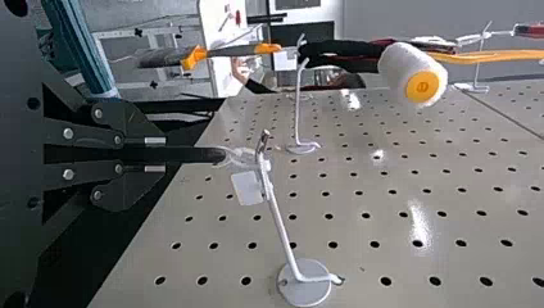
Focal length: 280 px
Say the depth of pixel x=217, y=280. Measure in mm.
181 millimetres
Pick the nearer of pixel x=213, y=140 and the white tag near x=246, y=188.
the white tag near x=246, y=188
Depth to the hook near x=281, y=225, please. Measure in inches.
6.1 inches
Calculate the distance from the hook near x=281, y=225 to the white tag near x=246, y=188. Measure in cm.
2.9 centimetres
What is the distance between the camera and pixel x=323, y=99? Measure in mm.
465 millimetres
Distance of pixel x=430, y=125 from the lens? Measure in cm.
35.3 centimetres
